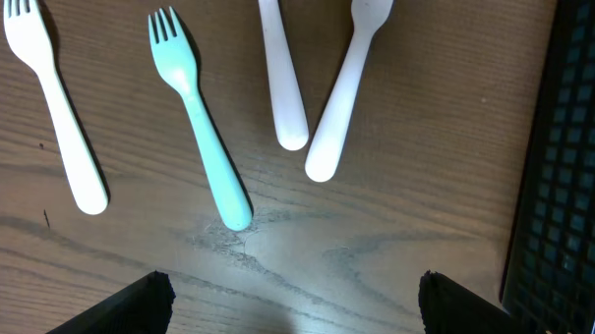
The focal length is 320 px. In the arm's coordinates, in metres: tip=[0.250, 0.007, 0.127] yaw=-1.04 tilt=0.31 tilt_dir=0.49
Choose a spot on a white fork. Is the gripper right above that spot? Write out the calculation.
White fork: pixel (53, 113)
Spot straight below the gripper: (289, 196)
Offset right in the picture: about -0.164 m
Offset up in the picture: about 0.058 m
Picture right, in the arm's axes = (cos(yaw), sin(yaw)) = (cos(-1.04), sin(-1.04)) = (0.506, -0.862)
Picture up, in the arm's axes = (-sin(yaw), cos(yaw)) = (0.862, 0.506)
Move = offset right * picture right + offset up * picture up = -0.164 * (0.506, -0.862) + 0.058 * (0.862, 0.506) = (-0.033, 0.171) m
Target = tip + move = (0.250, 0.007) + (-0.033, 0.171) = (0.217, 0.178) m
Length of the move = sqrt((-0.033)^2 + 0.171^2) = 0.174 m
Lined up (within 0.02 m)? 0.174 >= 0.02, so no
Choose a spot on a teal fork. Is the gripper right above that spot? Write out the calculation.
Teal fork: pixel (200, 133)
Spot straight below the gripper: (289, 196)
Offset right in the picture: about -0.061 m
Offset up in the picture: about 0.045 m
Picture right, in the arm's axes = (cos(yaw), sin(yaw)) = (cos(-1.04), sin(-1.04)) = (0.506, -0.862)
Picture up, in the arm's axes = (-sin(yaw), cos(yaw)) = (0.862, 0.506)
Move = offset right * picture right + offset up * picture up = -0.061 * (0.506, -0.862) + 0.045 * (0.862, 0.506) = (0.008, 0.075) m
Target = tip + move = (0.250, 0.007) + (0.008, 0.075) = (0.258, 0.082) m
Length of the move = sqrt(0.008^2 + 0.075^2) = 0.075 m
Lined up (within 0.02 m)? 0.075 >= 0.02, so no
